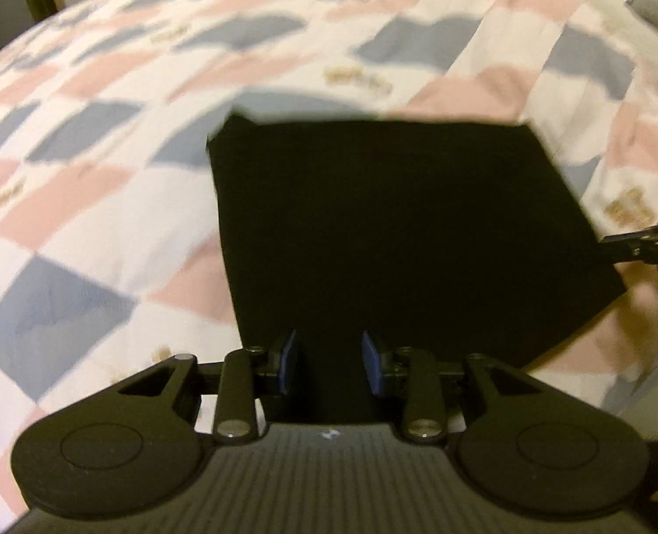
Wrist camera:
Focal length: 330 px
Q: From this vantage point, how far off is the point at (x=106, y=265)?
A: 22.2 cm
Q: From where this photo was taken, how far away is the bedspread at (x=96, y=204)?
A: 24.7 cm
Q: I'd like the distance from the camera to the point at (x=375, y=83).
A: 31.3 cm
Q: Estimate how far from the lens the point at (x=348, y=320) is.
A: 17.3 cm
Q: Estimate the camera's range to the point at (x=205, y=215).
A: 24.2 cm
